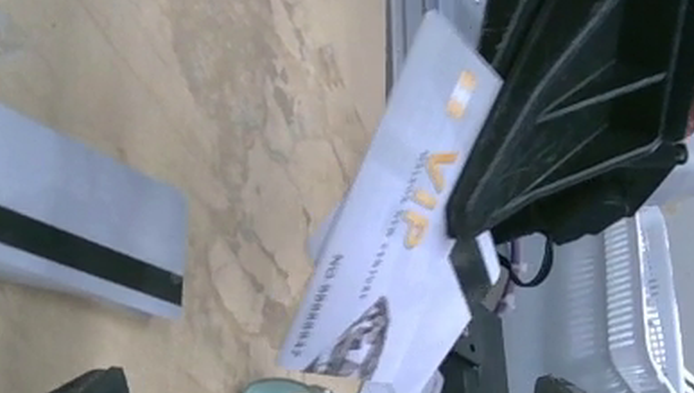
[INFO] distant one of the spot at (x=119, y=151), the spot at (x=601, y=90): The spot at (x=119, y=151)
[INFO] measured distance the spot at (x=483, y=350) to the spot at (x=642, y=119): 293mm
[INFO] the spot at (x=83, y=307) depth estimate: 271mm
[INFO] camera depth of the spot at (x=483, y=350): 499mm
[INFO] the spot at (x=642, y=119) depth: 234mm
[INFO] closest to lens, the spot at (x=354, y=205) or the spot at (x=433, y=361): The spot at (x=354, y=205)
[INFO] d(the spot at (x=433, y=361), the spot at (x=354, y=205)): 68mm
